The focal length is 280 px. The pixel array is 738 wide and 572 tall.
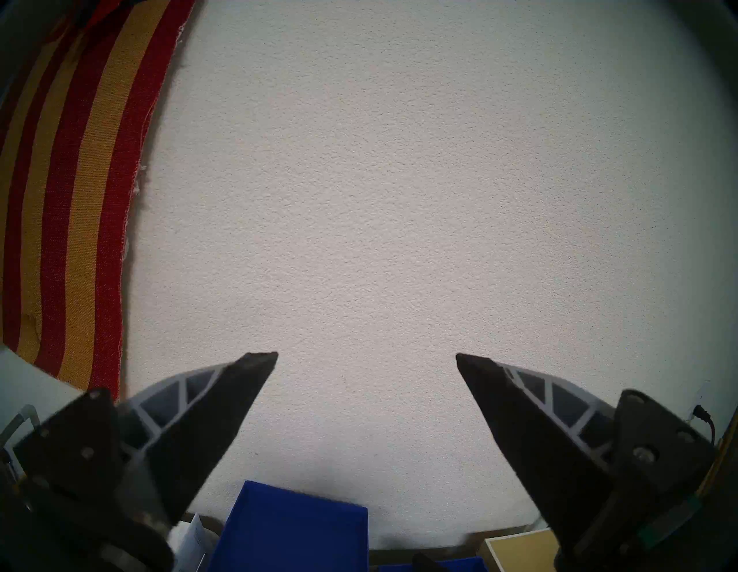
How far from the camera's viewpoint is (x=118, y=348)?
0.275 metres

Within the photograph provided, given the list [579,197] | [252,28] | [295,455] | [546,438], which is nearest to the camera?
[546,438]

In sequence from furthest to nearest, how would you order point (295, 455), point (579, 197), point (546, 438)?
point (295, 455), point (579, 197), point (546, 438)

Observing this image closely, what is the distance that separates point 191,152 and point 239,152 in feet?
0.165

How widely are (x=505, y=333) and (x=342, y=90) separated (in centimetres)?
32.8

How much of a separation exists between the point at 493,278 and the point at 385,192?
0.518 feet

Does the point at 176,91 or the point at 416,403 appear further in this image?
the point at 416,403

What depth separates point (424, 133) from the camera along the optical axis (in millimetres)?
276

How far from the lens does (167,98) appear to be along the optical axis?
9.47 inches

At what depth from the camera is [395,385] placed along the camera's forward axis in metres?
0.335

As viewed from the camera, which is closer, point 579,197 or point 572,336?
point 579,197

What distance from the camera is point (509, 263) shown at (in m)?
0.317

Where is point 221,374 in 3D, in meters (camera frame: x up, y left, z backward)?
(-0.027, 0.043, -0.080)

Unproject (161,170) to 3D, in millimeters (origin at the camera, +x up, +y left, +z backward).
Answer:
(116, 210, -256)

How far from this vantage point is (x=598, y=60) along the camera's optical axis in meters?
0.272

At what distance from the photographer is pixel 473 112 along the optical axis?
0.907 ft

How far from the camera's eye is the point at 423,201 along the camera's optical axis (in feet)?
0.955

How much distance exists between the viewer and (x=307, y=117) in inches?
10.30

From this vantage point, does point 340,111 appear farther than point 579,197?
No

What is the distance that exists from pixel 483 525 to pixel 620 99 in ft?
2.294

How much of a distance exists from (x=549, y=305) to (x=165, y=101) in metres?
0.494

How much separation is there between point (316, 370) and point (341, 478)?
0.172m

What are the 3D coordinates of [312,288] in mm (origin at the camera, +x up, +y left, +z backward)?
(-4, 59, -299)
